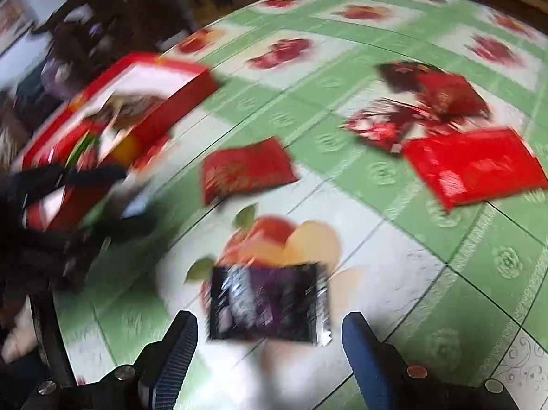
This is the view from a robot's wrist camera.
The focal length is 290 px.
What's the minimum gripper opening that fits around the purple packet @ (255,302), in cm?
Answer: 3.8 centimeters.
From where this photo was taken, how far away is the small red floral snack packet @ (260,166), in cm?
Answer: 19.4 centimeters.
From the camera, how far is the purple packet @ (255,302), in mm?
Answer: 153 millimeters.
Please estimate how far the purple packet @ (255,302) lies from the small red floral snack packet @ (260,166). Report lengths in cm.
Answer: 9.5 centimeters.
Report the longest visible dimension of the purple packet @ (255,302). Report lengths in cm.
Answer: 6.6 centimeters.
